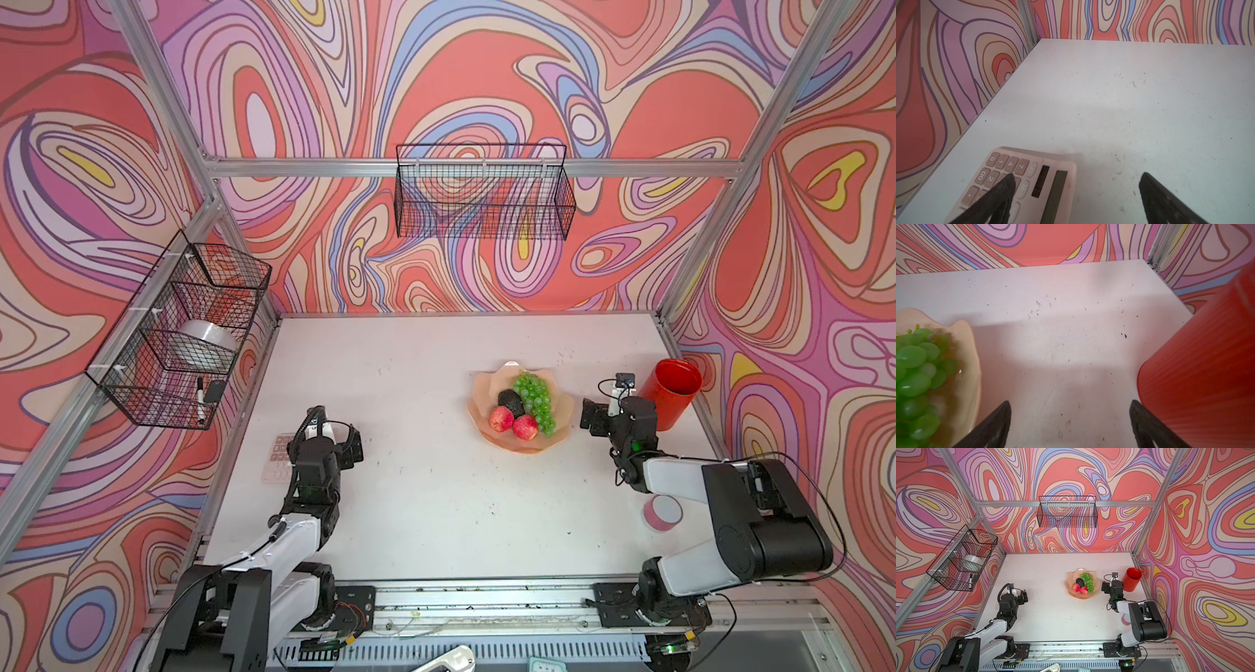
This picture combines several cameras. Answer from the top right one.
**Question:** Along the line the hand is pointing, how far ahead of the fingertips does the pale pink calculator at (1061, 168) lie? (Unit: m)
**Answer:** 0.045

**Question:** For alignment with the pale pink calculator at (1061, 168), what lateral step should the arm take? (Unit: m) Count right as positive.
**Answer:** -0.017

